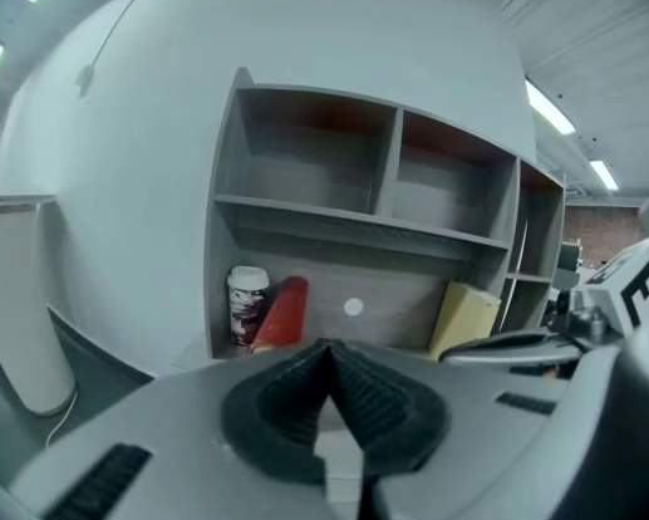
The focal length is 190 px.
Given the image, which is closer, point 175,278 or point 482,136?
point 482,136

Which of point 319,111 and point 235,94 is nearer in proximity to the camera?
point 235,94

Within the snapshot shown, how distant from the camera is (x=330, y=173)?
406mm

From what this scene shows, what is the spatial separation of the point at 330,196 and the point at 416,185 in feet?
0.699

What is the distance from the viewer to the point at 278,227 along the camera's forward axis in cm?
41.5

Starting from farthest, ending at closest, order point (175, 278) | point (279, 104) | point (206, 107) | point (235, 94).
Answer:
point (175, 278) > point (206, 107) > point (279, 104) > point (235, 94)

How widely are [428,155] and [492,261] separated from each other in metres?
0.303

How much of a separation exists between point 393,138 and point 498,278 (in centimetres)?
37.9

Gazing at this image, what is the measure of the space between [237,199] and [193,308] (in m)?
0.379

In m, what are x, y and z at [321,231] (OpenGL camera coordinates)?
(-0.006, 0.063, -0.417)

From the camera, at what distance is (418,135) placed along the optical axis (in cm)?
33.0

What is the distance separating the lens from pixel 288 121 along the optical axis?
14.07 inches

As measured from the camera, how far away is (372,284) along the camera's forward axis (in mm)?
472

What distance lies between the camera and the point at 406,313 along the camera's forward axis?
48.9cm

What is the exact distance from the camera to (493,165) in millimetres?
341

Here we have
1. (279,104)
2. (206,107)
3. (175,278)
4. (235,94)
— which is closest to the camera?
(235,94)

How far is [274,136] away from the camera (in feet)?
1.246

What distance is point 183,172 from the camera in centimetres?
39.7

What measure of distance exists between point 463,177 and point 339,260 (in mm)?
400

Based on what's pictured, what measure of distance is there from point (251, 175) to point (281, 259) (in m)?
0.210

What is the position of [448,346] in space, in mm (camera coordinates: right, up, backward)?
(309, -221, -404)

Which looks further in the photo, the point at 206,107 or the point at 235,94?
the point at 206,107

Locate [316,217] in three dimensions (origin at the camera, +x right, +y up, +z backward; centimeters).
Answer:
(-1.7, 9.2, -40.7)
